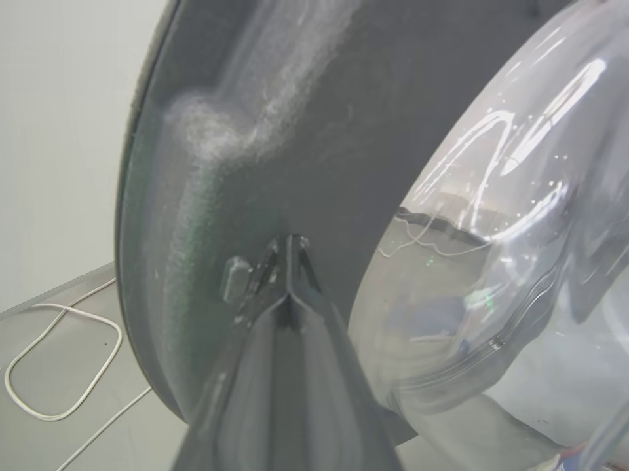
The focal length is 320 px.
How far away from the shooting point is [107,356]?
65.7 centimetres

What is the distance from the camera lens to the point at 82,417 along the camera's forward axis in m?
0.552

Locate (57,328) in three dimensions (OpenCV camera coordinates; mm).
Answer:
(-595, 216, 701)

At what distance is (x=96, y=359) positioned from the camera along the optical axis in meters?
0.649

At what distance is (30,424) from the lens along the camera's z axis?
529mm

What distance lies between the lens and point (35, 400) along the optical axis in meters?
0.562

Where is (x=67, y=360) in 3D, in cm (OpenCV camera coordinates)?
(-51.7, 26.4, 63.8)

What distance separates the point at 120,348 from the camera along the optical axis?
67.7 cm

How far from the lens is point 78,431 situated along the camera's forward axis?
533 millimetres

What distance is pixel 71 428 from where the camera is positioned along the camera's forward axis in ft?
1.754

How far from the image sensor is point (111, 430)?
541mm
